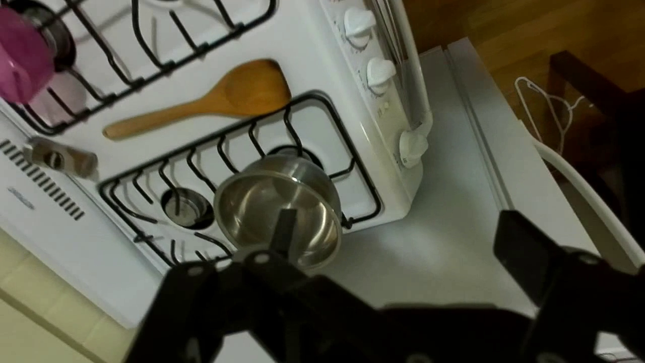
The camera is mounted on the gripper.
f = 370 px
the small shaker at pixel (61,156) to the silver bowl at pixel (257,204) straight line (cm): 32.6
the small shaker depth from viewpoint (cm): 58.2
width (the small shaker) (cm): 4.3
